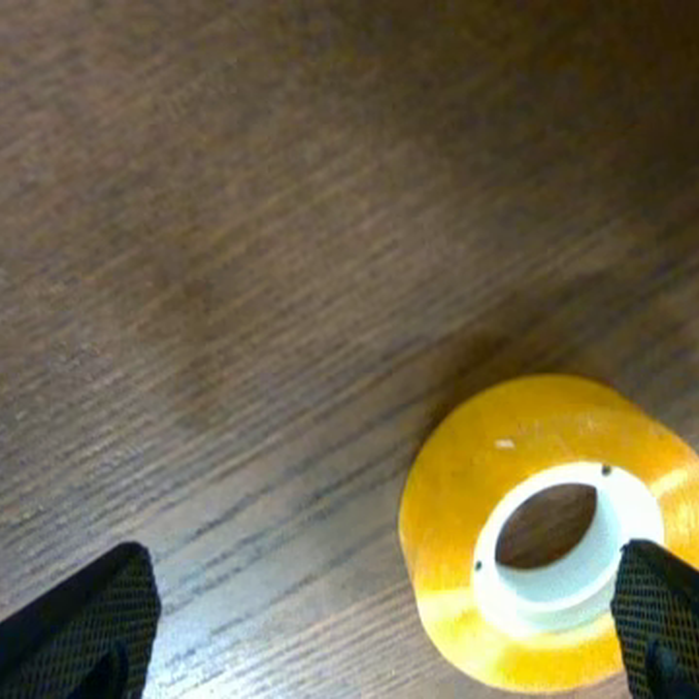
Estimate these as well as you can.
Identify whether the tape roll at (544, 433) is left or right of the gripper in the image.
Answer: Right
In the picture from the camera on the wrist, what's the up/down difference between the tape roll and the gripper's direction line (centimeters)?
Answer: Up by 1.5 cm
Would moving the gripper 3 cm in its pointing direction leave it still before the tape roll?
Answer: No
